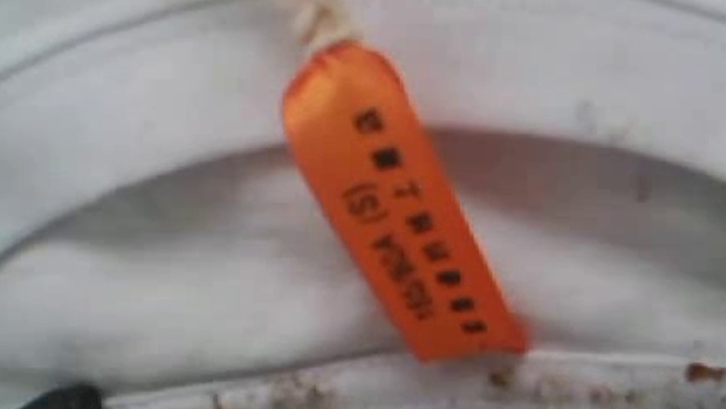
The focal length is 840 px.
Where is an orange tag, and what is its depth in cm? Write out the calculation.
Location: (361, 146)
Edges: (344, 240), (450, 186)
Apparent span = √((450 - 344)² + (240 - 186)²) = 119 px
Actual span ≈ 1.3 cm
Depth = focal length × actual span / apparent span = 840 × 1.3 / 119 = 9.2 cm
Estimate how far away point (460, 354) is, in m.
0.11
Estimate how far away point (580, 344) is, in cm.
10.9
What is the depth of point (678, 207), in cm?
9.9
